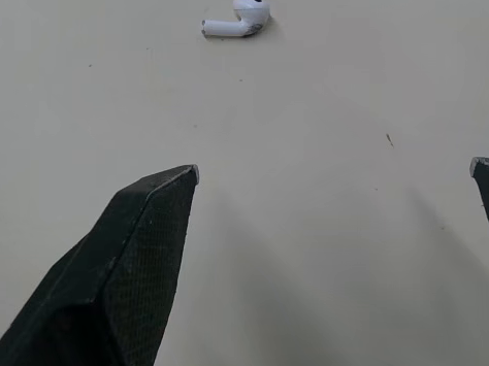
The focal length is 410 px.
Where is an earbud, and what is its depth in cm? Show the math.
Pixel: (252, 13)
Endpoints: (213, 37), (266, 2)
Size in the image = √((266 - 213)² + (37 - 2)²) = 64 px
Actual size ≈ 2.7 cm
Depth = focal length · actual size / size in the image = 410 · 2.7 / 64 = 17.3 cm
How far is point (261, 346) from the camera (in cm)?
10.8
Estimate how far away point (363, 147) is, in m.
0.156
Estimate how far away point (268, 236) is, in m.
0.127
